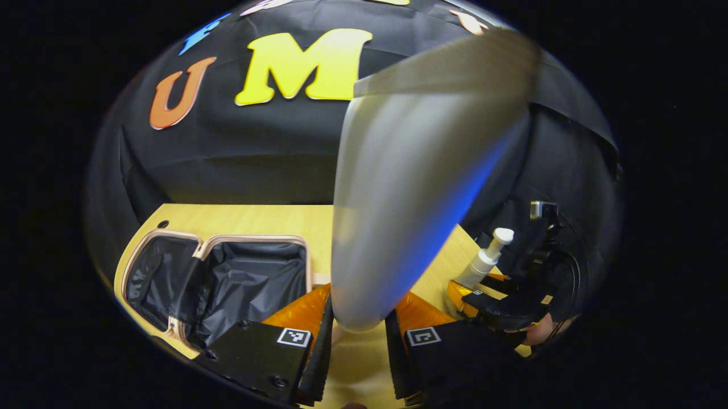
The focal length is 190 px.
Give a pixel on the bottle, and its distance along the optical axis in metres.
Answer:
(483, 258), 0.236 metres

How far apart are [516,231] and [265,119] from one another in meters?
0.990

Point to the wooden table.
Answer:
(249,219)

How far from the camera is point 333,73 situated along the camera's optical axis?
1.073 feet

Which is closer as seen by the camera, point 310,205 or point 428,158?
point 428,158

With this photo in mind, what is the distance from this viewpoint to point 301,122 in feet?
1.257

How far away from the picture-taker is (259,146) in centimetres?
38.9

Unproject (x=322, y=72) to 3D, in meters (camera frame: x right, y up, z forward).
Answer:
(-0.101, 0.376, 0.320)

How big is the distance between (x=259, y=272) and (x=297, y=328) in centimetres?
27.1

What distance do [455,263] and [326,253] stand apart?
311 millimetres

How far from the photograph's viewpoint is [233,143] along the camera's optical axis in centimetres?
36.3

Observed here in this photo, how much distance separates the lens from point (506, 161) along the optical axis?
469mm

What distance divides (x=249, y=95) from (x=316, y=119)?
0.204m

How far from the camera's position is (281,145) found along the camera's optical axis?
40.4cm

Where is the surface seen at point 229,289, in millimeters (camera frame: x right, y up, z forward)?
(-239, -169, 222)

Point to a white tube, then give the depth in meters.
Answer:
(409,193), 0.043 meters

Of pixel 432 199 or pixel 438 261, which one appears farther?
pixel 438 261

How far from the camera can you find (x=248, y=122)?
344 millimetres

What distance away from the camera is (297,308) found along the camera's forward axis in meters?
0.091

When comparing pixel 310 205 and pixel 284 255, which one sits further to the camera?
pixel 310 205
